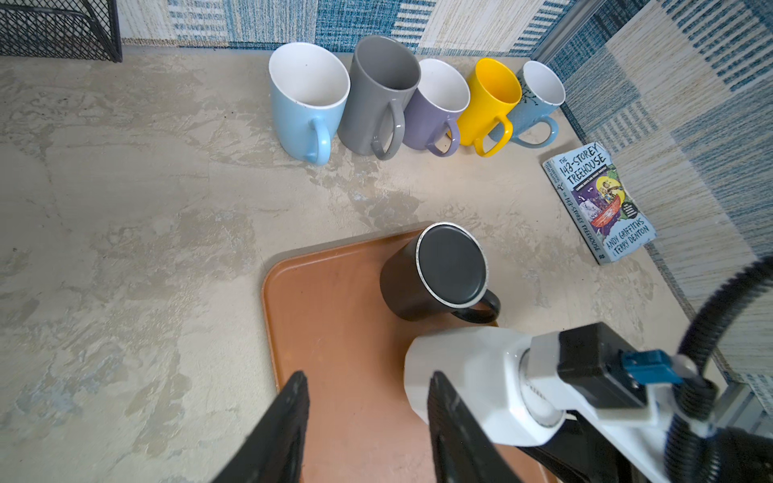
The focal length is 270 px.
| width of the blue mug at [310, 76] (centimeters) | 7.2 |
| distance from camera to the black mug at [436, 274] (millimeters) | 250 |
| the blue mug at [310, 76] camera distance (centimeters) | 31.6 |
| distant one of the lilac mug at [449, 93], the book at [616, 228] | book |
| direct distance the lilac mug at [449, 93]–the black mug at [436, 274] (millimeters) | 277 |
